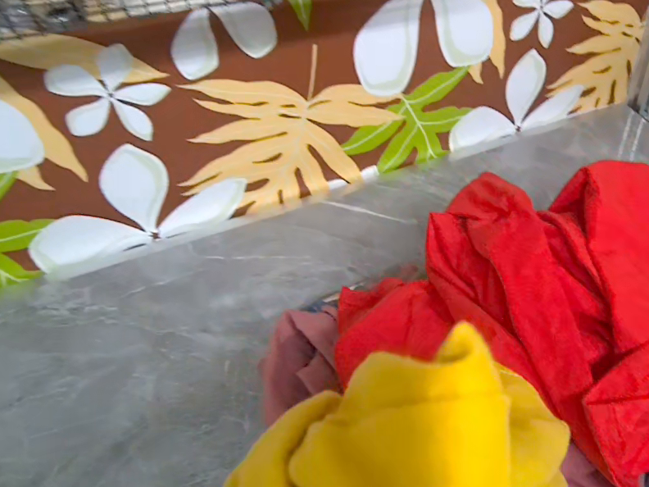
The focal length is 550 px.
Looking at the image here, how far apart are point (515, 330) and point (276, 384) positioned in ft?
0.639

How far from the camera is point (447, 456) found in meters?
0.076

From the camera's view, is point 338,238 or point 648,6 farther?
point 648,6

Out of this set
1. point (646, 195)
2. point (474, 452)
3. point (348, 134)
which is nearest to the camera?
point (474, 452)

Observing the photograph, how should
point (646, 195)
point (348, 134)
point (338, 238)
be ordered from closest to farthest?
point (646, 195) < point (338, 238) < point (348, 134)

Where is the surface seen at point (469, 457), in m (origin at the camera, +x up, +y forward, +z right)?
(-0.028, 0.076, 0.021)

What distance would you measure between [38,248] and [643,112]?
0.836 metres

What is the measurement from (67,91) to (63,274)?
19.4cm

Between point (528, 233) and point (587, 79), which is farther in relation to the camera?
point (587, 79)

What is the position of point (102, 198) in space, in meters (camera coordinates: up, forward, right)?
(0.045, 0.662, -0.226)

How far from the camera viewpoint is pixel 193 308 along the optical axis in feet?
1.983

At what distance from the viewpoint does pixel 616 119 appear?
755 mm

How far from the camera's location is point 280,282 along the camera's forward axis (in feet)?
2.015

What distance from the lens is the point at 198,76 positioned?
0.610 m

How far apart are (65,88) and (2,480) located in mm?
320

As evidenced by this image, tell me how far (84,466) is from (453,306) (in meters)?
0.327

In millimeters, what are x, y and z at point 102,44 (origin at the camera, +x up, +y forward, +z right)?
(171, 568, -195)

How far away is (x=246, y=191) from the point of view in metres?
0.707

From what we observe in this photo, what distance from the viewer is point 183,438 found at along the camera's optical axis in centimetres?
50.5

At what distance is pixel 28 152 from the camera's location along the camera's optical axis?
2.009 ft

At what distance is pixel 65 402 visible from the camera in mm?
550

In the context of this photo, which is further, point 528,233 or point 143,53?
point 143,53

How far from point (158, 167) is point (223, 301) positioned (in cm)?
16.2
